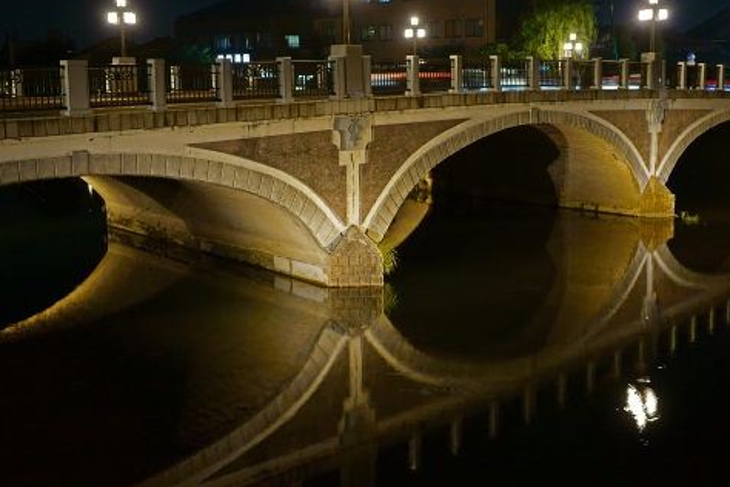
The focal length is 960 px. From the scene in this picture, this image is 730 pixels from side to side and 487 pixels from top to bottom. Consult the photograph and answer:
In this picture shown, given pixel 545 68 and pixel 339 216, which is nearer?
pixel 339 216

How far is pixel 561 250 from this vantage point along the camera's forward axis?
30.5 meters

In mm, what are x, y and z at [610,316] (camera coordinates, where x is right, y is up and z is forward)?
(6033, -1797, 23414)

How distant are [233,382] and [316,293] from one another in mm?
6102

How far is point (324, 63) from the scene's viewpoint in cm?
2333

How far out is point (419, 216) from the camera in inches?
1474

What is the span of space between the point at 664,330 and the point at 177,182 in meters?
13.3

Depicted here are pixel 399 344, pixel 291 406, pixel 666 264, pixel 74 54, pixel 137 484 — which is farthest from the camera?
pixel 74 54

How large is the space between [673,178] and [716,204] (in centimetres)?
845

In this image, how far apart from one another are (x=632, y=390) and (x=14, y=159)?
12.3 meters

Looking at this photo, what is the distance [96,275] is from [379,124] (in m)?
9.42

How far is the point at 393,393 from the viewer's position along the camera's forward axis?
59.1 ft

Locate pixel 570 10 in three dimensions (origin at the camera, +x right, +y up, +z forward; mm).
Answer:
(11279, 12801, 52374)

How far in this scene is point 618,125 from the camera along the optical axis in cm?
3282

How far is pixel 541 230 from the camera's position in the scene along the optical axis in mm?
33713

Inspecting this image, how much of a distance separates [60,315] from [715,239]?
2175 centimetres

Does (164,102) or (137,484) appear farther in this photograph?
(164,102)

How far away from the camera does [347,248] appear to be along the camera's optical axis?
2411cm

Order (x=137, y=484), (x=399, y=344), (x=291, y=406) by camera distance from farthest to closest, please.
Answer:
(x=399, y=344) → (x=291, y=406) → (x=137, y=484)

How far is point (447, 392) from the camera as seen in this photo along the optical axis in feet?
58.8

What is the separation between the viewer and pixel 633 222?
34.4 metres

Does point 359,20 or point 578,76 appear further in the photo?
point 359,20

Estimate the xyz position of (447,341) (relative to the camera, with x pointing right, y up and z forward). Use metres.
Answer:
(1.81, -2.15, 21.02)
